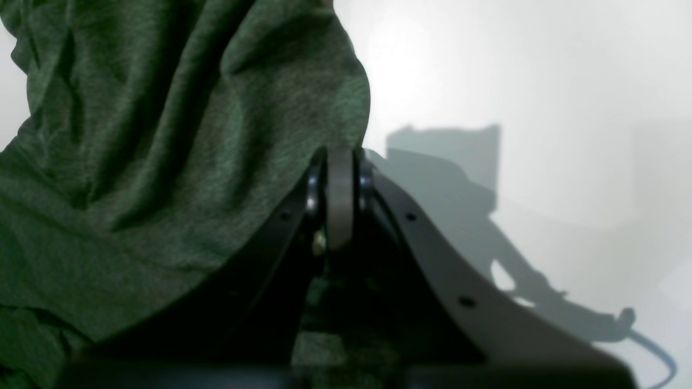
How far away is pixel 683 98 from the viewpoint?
0.097m

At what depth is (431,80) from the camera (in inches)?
4.47

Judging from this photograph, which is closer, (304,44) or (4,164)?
(304,44)

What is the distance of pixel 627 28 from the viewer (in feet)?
0.316

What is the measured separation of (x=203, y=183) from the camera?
138 mm

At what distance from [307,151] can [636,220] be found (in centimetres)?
12.9

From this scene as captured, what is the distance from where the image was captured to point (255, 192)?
133 millimetres

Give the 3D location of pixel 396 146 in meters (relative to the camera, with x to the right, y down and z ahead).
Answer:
(0.020, -0.020, 0.122)

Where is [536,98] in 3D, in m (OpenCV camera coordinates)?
(0.069, -0.035, 0.107)

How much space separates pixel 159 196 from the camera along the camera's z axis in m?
0.144

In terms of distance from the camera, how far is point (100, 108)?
140 mm

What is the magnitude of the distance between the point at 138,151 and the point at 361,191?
119 millimetres

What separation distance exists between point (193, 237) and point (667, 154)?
19.4 centimetres

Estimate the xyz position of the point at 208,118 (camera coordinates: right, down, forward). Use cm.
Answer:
(-6.2, -3.5, 13.3)

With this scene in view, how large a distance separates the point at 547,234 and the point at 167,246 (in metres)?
0.171

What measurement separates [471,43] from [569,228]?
8.0 centimetres

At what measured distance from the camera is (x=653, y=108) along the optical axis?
10.0 cm

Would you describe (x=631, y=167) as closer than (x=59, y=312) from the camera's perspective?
Yes

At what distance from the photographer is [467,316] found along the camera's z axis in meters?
0.053

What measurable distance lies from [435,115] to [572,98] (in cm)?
4.7
